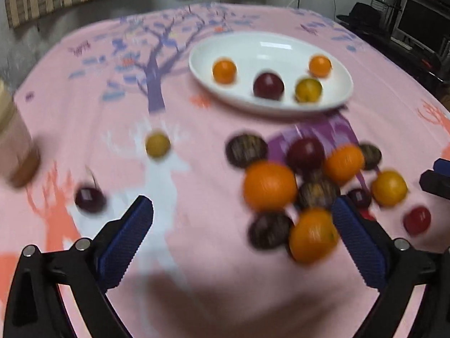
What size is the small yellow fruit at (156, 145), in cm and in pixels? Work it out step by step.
True span ≈ 2.8 cm
Edges: (147, 154), (167, 135)
Span in the image = sqrt((167 - 147)^2 + (154 - 135)^2) = 28 px
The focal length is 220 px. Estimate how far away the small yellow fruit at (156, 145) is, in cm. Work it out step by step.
Depth = focal length * true span / span in the image = 220 * 2.8 / 28 = 22.0 cm
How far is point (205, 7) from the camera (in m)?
0.593
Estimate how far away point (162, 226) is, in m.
0.166
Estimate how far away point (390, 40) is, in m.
0.950
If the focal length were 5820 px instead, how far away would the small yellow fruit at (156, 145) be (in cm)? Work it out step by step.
Depth = focal length * true span / span in the image = 5820 * 2.8 / 28 = 582.0 cm
